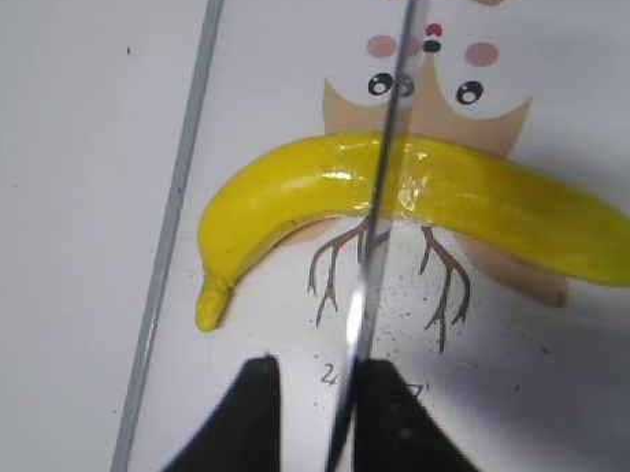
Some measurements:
Operator: How far from the camera would you say the surface at <155, 468> is, in inches?
Robot: Close to 12.0 inches.
Operator: Report the depth value at the surface at <11, 434>. Use inches.
Robot: About 13.1 inches from the camera.
Operator: depth from camera for the surface at <619, 216>
Use inches.
Robot: Looks like 9.3 inches.
Operator: whether the surface at <629, 434> is farther from the viewer than the surface at <13, 443>
True or false?
Robot: False
Operator: For the surface at <482, 62> and the surface at <203, 453>, whose distance to the camera is larger?
Robot: I think the surface at <482, 62>.
